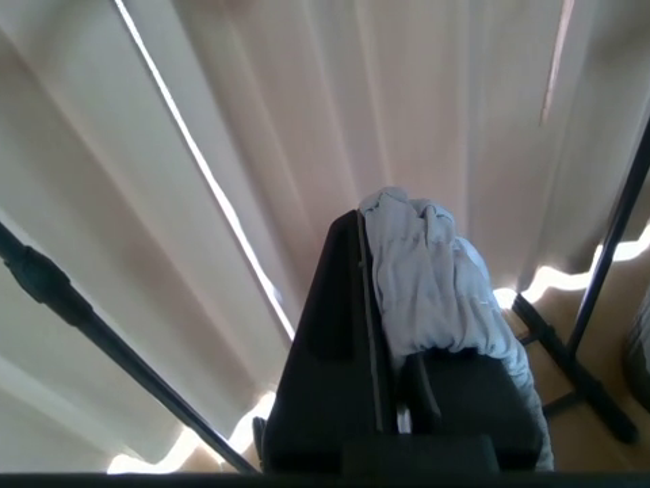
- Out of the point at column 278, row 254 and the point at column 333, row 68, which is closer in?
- The point at column 333, row 68.
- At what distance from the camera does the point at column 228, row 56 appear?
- 55.4 cm.
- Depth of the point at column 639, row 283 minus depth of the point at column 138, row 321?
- 39.9 cm.
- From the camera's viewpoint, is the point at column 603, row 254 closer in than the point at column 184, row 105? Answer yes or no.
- No.
